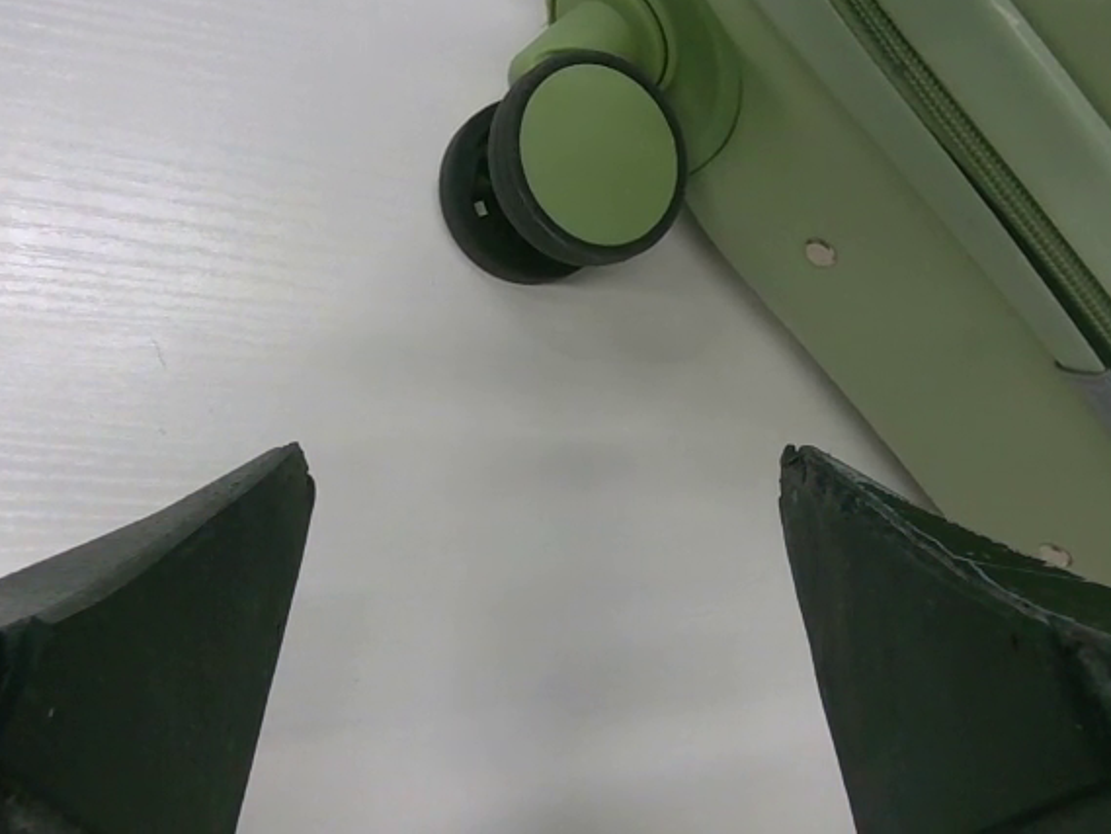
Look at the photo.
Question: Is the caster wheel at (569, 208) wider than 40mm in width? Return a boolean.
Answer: true

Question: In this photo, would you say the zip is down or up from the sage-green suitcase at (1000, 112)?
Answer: down

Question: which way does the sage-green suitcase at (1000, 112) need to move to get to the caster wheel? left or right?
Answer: left

